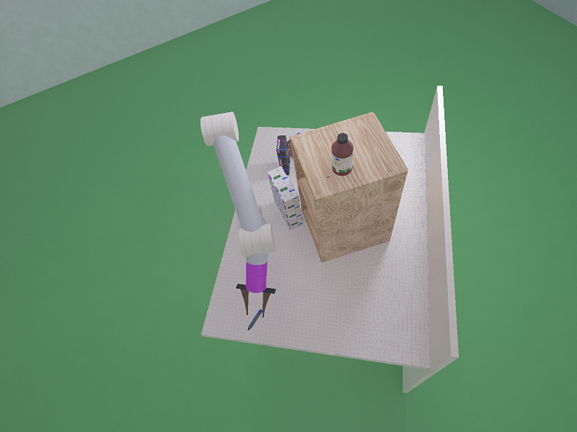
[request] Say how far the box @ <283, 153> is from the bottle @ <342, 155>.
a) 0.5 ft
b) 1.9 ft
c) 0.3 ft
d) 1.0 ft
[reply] b)
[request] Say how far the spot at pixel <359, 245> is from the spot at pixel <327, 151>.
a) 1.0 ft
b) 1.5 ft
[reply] b)
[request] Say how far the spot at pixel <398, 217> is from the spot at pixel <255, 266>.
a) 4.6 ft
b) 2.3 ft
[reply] b)
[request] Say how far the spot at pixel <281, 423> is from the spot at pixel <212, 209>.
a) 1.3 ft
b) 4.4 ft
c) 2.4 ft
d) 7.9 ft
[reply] b)
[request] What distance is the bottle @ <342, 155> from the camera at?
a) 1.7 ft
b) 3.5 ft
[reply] b)
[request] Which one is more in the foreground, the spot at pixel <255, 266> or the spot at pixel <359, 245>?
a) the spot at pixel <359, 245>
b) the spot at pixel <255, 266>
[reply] b)
